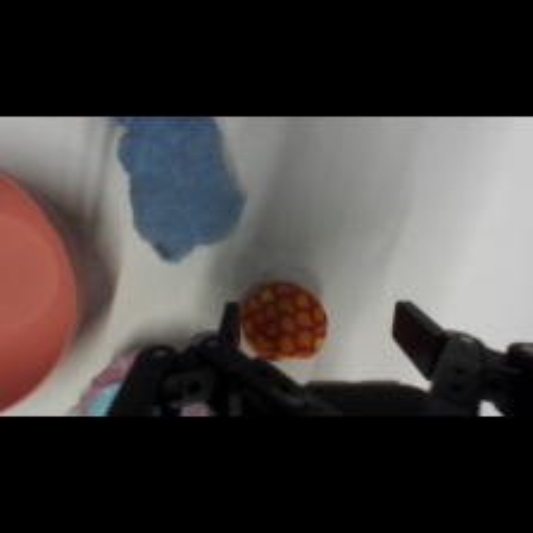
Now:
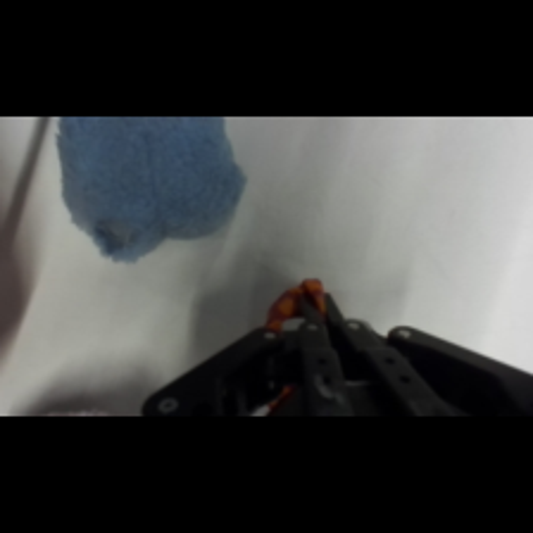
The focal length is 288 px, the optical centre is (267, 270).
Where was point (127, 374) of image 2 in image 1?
[179, 326]
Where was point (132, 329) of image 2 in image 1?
[179, 299]
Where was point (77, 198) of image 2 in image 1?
[145, 230]
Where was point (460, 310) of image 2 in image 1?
[415, 276]
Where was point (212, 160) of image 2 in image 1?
[219, 200]
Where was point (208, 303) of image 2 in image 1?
[225, 280]
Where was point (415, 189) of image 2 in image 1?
[376, 187]
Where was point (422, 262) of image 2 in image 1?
[383, 242]
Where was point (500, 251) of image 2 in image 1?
[451, 228]
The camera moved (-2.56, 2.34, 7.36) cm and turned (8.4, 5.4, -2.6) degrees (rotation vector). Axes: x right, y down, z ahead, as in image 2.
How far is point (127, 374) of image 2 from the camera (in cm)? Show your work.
Same point in image 1: (179, 326)
Lens distortion: small
Corrected for the turn = (179, 326) rotated by (-8.4, -5.4, 2.6) degrees = (140, 369)
Parallax in x = 140 − 127 = 13 px
Pixels from centre = 140 − 267 = -127 px
Depth = (focal length × move right − pixels from centre × move ahead) / parallax = (288 × (-2.56) − (-127) × 7.36) / 13 = (-737.28 − (-934.72)) / 13 = 197.44 / 13 = 15.2 cm
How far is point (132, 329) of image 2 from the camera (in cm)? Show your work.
Same point in image 1: (179, 299)
Lens distortion: small
Corrected for the turn = (179, 299) rotated by (-8.4, -5.4, 2.6) degrees = (143, 339)
Parallax in x = 143 − 132 = 11 px
Pixels from centre = 143 − 267 = -124 px
Depth = (focal length × move right − pixels from centre × move ahead) / parallax = (288 × (-2.56) − (-124) × 7.36) / 11 = (-737.28 − (-912.64)) / 11 = 175.36 / 11 = 15.9 cm
